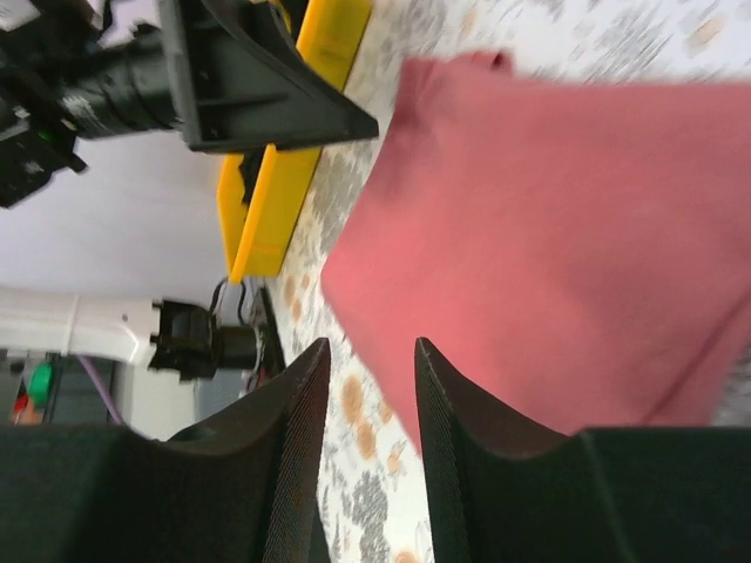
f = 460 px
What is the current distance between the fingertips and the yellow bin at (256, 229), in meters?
0.433
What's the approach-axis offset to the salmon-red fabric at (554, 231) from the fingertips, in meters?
0.070
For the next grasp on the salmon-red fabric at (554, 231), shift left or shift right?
right
